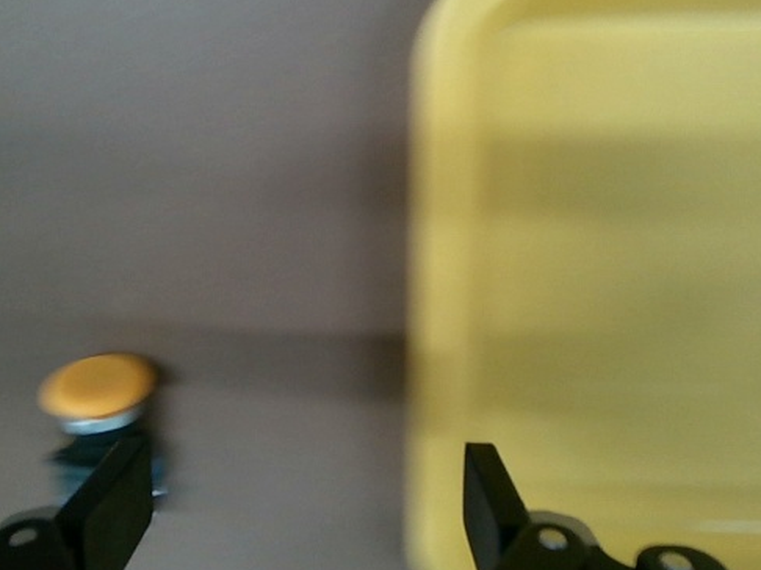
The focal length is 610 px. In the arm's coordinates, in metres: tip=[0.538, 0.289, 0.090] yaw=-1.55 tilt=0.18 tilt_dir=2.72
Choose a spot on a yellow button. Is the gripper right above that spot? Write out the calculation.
Yellow button: at (104, 386)
Where the gripper would land: (342, 322)
Gap right in the image ≈ -0.098 m
Gap up in the image ≈ -0.022 m
Image right, in the arm's axes = (cos(yaw), sin(yaw)) = (cos(-1.55), sin(-1.55)) = (0.021, -1.000)
Image up, in the arm's axes = (-sin(yaw), cos(yaw)) = (1.000, 0.021)
Move = gap right × image right + gap up × image up = -0.098 × (0.021, -1.000) + (-0.022) × (1.000, 0.021) = (-0.024, 0.098) m
Goal = tip + move = (0.538, 0.289) + (-0.024, 0.098) = (0.514, 0.387) m
Length of the move = √((-0.024)² + 0.098²) = 0.101 m
Lined up (within 0.02 m)? 0.101 ≥ 0.02, so no
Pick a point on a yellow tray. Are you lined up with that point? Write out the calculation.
Yellow tray: at (633, 93)
Where the gripper would land: (342, 322)
Gap right in the image ≈ 0.108 m
Gap up in the image ≈ 0.094 m
Image right, in the arm's axes = (cos(yaw), sin(yaw)) = (cos(-1.55), sin(-1.55)) = (0.021, -1.000)
Image up, in the arm's axes = (-sin(yaw), cos(yaw)) = (1.000, 0.021)
Move = gap right × image right + gap up × image up = 0.108 × (0.021, -1.000) + 0.094 × (1.000, 0.021) = (0.096, -0.106) m
Goal = tip + move = (0.538, 0.289) + (0.096, -0.106) = (0.634, 0.183) m
Length of the move = √(0.096² + (-0.106)²) = 0.143 m
Lined up (within 0.02 m)? 0.143 ≥ 0.02, so no
